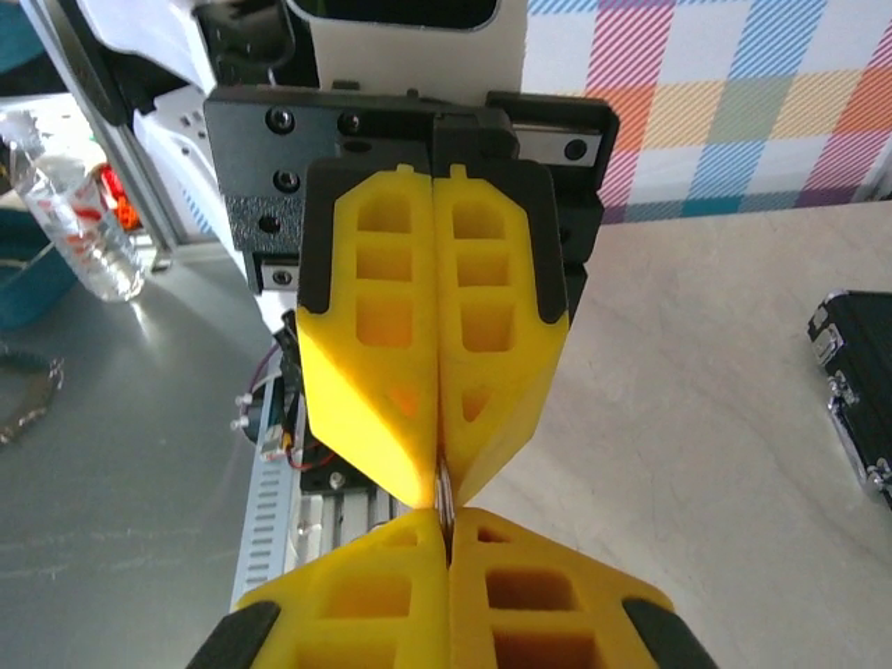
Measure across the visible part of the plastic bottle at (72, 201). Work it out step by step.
Physical size ≈ 7.3 cm
Edge pixels: (40, 224), (98, 184)
Apparent size = √((98 - 40)² + (224 - 184)²) = 70 px
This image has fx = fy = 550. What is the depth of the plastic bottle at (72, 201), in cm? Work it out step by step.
Depth = focal length · physical size / apparent size = 550 · 7.3 / 70 = 57.4 cm
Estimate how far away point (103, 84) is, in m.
0.379
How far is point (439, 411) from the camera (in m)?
0.092
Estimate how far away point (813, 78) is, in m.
0.675
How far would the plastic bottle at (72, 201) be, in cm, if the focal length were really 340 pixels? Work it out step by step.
Depth = focal length · physical size / apparent size = 340 · 7.3 / 70 = 35.5 cm
